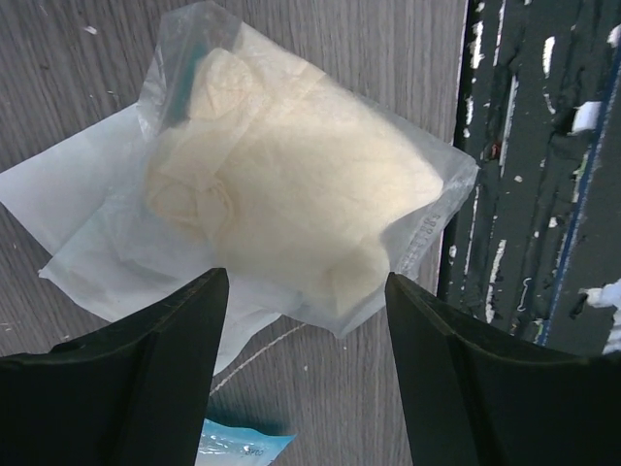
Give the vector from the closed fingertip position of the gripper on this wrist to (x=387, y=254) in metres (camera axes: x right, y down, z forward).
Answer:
(0.036, -0.008, 0.017)

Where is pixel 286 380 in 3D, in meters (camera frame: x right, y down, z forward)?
(-0.012, 0.076, 0.199)

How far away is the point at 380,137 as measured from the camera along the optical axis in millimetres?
142

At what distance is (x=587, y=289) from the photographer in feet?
0.649

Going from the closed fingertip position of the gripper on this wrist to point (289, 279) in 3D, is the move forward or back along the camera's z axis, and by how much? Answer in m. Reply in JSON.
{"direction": "forward", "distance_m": 0.018}

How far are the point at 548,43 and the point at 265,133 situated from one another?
11.3 centimetres

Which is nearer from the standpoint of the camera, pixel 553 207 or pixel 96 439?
pixel 96 439

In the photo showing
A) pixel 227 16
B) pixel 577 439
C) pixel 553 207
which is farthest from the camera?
pixel 553 207

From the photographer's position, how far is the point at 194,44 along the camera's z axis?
0.126 metres

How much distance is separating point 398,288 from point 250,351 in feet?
0.304

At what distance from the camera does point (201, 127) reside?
0.131m

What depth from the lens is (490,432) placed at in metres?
0.066

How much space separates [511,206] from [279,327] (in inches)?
4.78

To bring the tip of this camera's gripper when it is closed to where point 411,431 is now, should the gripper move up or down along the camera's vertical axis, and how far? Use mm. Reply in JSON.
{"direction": "down", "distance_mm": 41}

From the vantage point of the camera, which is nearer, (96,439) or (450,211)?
(96,439)

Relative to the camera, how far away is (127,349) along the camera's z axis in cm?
7.2

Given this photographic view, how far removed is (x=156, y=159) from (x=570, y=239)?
0.624ft

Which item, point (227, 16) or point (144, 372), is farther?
point (227, 16)

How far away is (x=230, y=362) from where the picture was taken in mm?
181

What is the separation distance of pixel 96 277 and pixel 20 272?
0.098ft

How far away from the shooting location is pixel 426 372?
0.098 m

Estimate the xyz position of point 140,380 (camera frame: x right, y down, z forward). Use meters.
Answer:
(-0.033, 0.028, 0.074)

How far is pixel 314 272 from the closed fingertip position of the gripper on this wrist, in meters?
0.015

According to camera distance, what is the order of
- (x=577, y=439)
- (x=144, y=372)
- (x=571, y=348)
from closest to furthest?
(x=577, y=439)
(x=144, y=372)
(x=571, y=348)

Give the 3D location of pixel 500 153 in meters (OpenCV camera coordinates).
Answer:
(0.080, -0.034, 0.160)

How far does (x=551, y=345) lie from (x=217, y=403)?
0.187 m

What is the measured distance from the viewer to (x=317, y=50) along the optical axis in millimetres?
133
